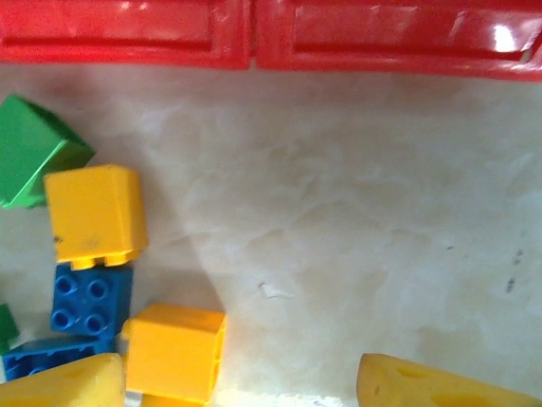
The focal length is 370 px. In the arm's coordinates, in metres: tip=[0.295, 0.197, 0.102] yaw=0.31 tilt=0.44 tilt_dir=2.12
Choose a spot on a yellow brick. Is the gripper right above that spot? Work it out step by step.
Yellow brick: pixel (172, 353)
Spot straight below the gripper: (260, 297)
Offset right in the image ≈ -0.035 m
Offset up in the image ≈ -0.018 m
Image right, in the arm's axes = (cos(yaw), sin(yaw)) = (cos(0.31), sin(0.31)) = (0.952, 0.305)
Image up, in the arm's axes = (-sin(yaw), cos(yaw)) = (-0.305, 0.952)
Move = offset right × image right + offset up × image up = -0.035 × (0.952, 0.305) + (-0.018) × (-0.305, 0.952) = (-0.028, -0.028) m
Goal = tip + move = (0.295, 0.197) + (-0.028, -0.028) = (0.267, 0.169) m
Length of the move = √((-0.028)² + (-0.028)²) = 0.040 m
Lined up (within 0.02 m)? 0.040 ≥ 0.02, so no
